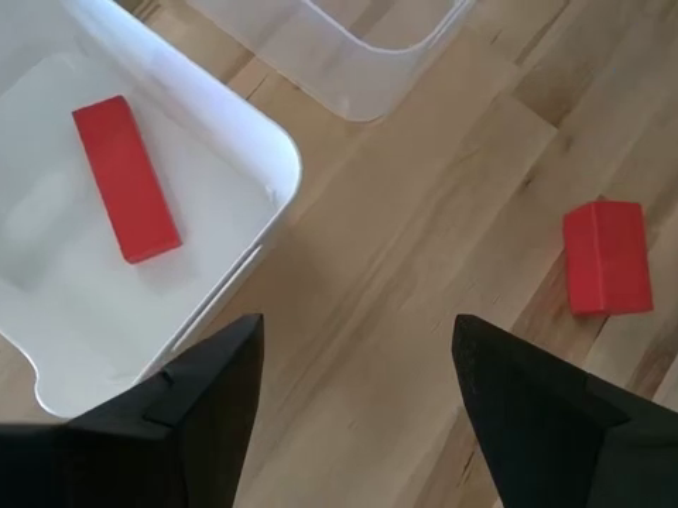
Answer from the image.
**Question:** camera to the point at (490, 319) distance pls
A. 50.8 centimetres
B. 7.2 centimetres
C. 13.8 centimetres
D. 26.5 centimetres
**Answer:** D.

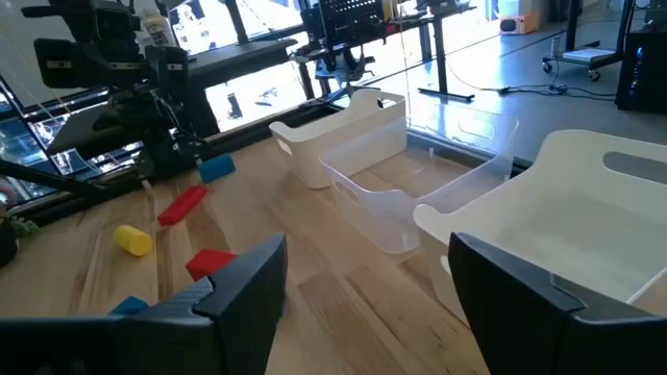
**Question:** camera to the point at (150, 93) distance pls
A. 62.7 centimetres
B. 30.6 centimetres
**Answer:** A.

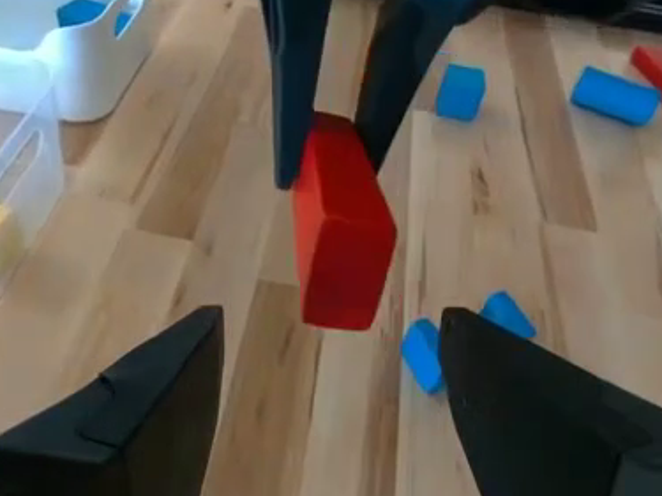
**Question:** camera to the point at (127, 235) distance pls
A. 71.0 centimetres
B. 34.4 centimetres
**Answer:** B.

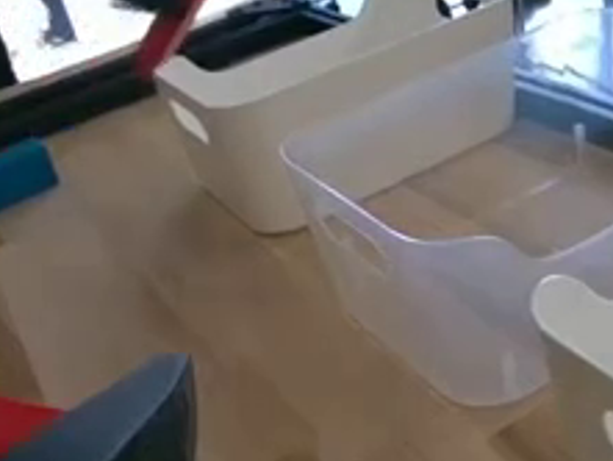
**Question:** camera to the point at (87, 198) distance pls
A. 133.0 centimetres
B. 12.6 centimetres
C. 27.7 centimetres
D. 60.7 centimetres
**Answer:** D.

